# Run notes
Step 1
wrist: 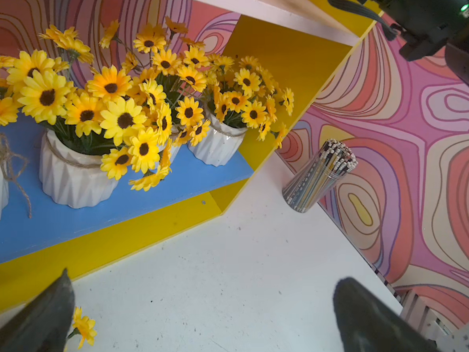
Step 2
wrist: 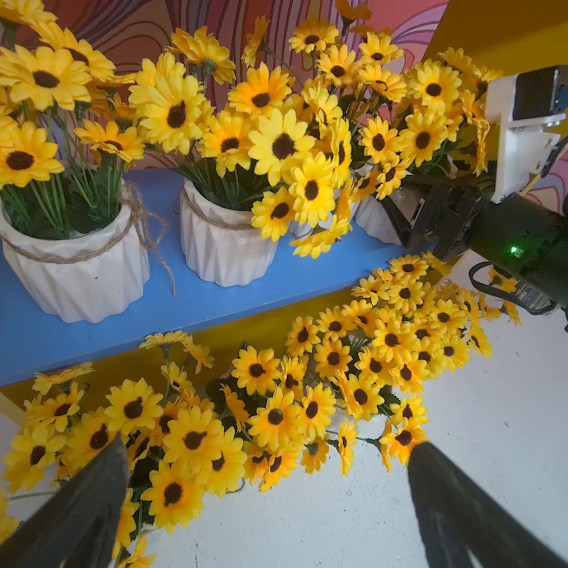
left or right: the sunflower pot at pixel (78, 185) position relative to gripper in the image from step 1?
Left.

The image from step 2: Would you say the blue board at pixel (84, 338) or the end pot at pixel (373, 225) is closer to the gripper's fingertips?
The blue board.

